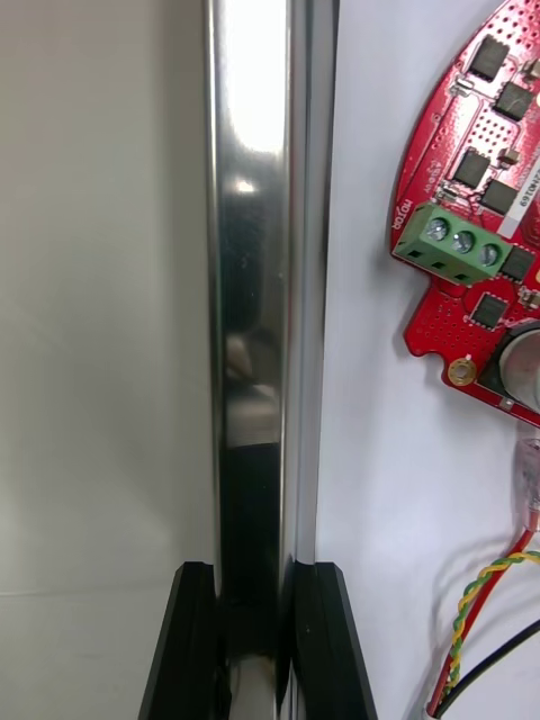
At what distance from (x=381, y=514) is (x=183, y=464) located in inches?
2.17

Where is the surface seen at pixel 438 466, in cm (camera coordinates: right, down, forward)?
(4.7, 2.8, 11.7)

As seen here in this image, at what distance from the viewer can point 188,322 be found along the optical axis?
10.2 cm

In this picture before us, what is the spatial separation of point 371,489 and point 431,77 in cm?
9.8

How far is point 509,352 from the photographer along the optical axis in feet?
0.348

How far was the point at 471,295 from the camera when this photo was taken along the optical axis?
10.3 cm

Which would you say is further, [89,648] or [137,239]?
[89,648]

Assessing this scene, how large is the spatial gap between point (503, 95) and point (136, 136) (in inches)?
3.07

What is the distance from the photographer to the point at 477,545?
12.5cm

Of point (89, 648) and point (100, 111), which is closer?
point (100, 111)

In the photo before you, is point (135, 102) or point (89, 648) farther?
point (89, 648)

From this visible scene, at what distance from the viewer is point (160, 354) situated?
0.103 metres

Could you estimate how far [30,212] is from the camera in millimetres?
93

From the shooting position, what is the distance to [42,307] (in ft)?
0.323

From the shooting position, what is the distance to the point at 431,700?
0.454ft

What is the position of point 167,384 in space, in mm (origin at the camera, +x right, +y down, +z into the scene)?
(-22, 6, 105)

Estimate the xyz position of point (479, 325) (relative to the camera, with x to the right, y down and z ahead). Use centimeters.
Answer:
(5.2, -0.8, 10.5)

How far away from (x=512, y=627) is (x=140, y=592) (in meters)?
0.111

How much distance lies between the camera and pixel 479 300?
0.104 metres

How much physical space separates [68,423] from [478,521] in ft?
0.368

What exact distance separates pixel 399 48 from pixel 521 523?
12.4 cm
